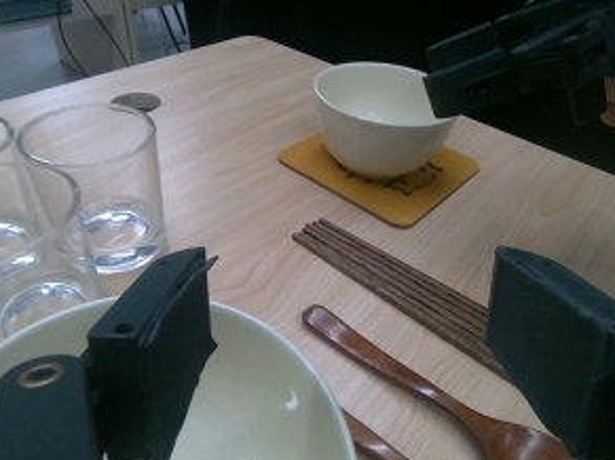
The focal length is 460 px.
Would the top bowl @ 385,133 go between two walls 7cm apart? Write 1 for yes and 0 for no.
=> 0
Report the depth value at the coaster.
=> 37.3cm
